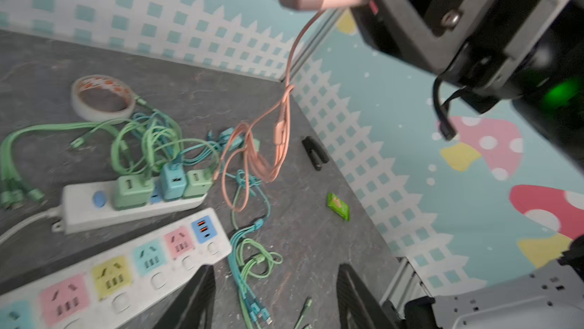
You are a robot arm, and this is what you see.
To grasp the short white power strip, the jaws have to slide left.
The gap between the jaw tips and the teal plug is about 27.7 cm.
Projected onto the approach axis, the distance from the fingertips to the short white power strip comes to 17.1 cm.
